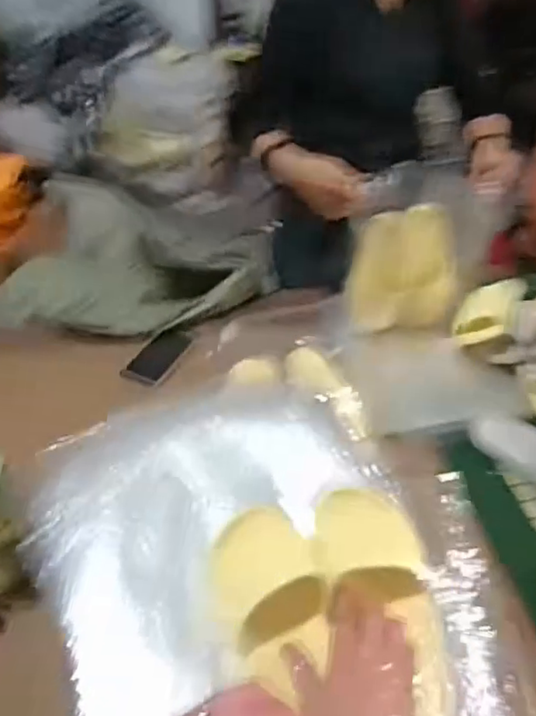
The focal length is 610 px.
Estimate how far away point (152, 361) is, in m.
1.18
